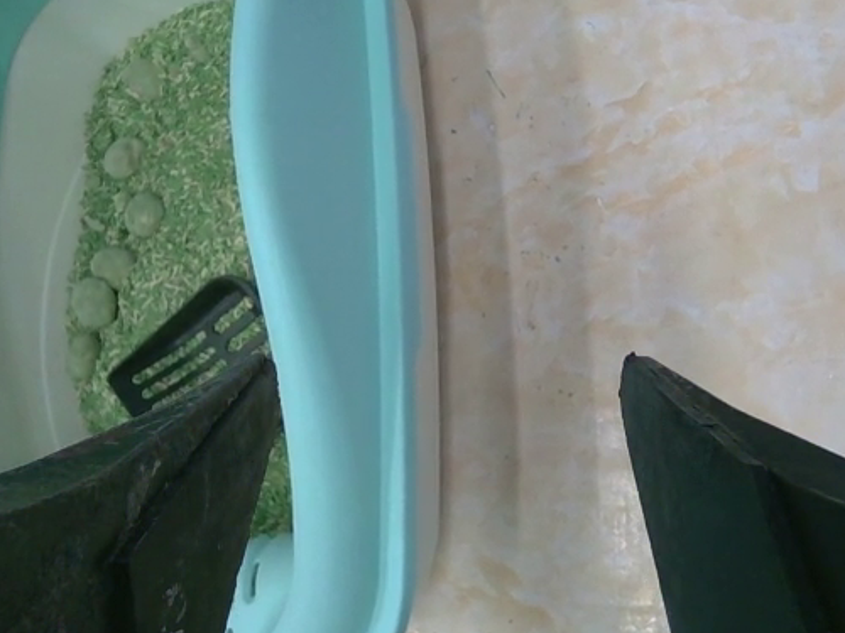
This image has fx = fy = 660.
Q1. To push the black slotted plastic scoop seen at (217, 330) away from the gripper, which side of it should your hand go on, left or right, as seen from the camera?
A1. Right.

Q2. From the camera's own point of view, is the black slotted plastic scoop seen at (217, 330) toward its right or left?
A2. Left.

